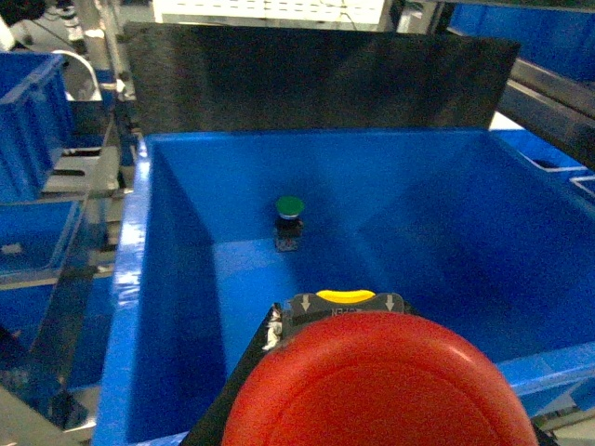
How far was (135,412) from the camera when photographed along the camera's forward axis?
21.3 centimetres

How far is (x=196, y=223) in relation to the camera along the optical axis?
19.67 inches

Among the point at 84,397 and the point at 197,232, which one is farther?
the point at 197,232

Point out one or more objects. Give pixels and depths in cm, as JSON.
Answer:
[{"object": "red button", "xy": [372, 395], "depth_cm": 6.4}, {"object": "green button", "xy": [289, 212], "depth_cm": 49.1}]

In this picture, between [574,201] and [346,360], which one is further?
[574,201]

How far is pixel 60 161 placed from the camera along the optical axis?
758 millimetres

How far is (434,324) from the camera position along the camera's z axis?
8.6 cm

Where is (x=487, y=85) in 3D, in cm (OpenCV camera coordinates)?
(24.4, -19.5, 50.4)

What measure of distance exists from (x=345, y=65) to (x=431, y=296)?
315 mm

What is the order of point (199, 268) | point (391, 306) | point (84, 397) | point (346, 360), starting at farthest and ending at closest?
point (199, 268)
point (84, 397)
point (391, 306)
point (346, 360)

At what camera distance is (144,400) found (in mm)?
238

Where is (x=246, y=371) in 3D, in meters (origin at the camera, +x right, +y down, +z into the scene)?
(-0.011, 0.026, 0.069)

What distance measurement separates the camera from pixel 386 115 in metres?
0.491

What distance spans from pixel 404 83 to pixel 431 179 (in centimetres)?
15.4

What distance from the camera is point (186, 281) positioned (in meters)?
0.475

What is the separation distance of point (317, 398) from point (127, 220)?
0.296 meters

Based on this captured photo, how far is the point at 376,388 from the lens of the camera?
64mm

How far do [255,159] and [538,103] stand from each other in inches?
19.38
